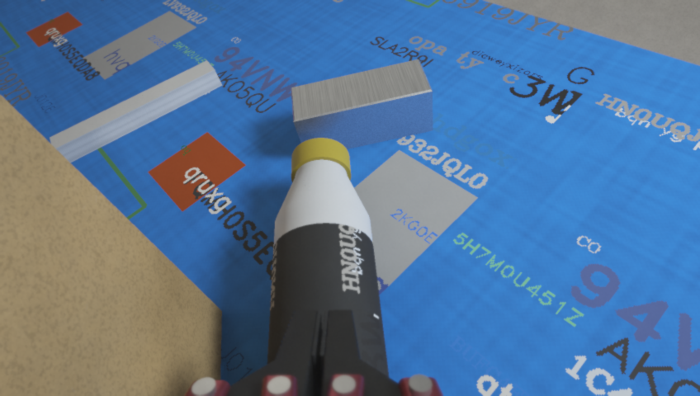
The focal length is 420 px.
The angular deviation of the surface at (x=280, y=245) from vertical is 46 deg.
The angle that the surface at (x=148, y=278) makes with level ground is 90 deg.
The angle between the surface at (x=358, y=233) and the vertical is 37 deg.
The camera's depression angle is 51 deg.
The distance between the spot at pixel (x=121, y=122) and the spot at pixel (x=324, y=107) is 15.4 centimetres.
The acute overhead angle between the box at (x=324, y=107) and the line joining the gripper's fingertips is 8 deg.
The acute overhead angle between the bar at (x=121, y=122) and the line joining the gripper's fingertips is 33 deg.
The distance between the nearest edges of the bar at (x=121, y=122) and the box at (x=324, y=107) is 8.6 centimetres.
